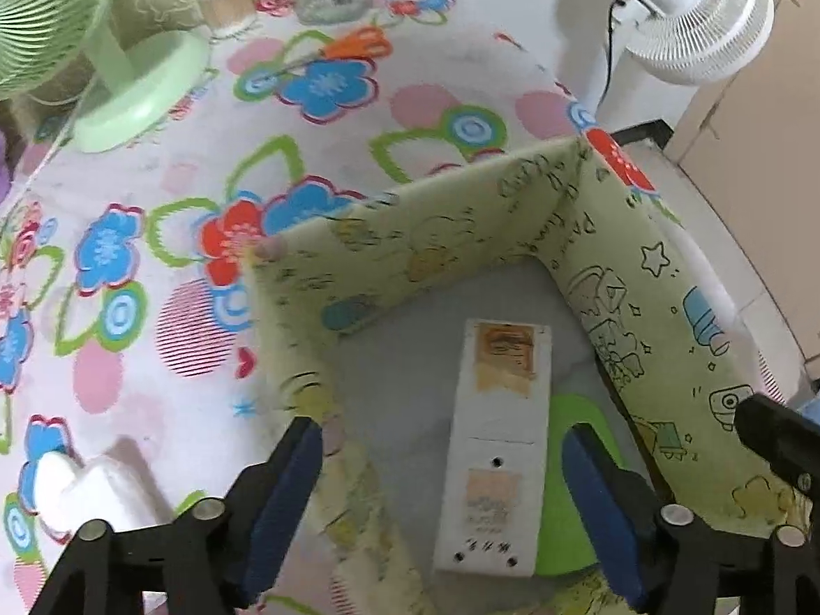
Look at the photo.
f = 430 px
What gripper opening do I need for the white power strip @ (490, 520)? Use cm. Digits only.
4.3

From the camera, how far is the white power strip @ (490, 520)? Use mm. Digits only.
167

